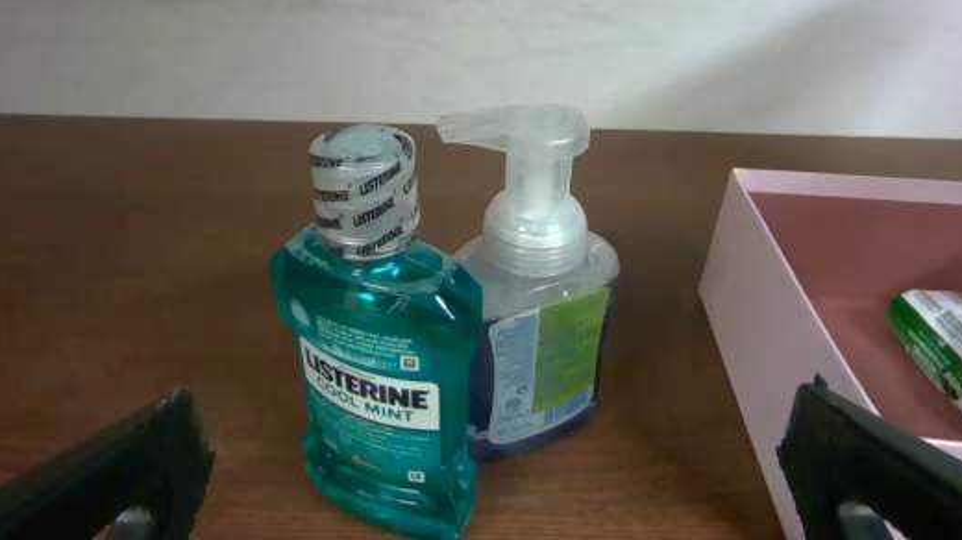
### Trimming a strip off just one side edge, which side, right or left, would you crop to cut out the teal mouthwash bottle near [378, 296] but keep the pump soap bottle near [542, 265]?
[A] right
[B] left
[B]

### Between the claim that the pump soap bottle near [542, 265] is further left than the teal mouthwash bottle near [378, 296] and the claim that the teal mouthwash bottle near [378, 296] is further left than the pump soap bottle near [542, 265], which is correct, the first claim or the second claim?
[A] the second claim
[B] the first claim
[A]

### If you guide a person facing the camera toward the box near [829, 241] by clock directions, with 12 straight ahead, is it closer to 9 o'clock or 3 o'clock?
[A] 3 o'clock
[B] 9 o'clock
[B]

